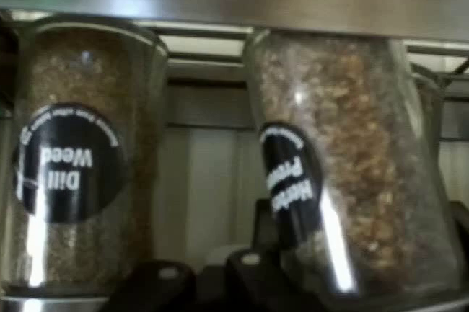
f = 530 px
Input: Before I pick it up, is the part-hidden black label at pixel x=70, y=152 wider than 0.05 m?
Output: nope
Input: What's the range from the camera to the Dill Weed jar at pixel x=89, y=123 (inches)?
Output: 5.5 in
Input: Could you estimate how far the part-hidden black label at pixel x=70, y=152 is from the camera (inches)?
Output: 5.4 in
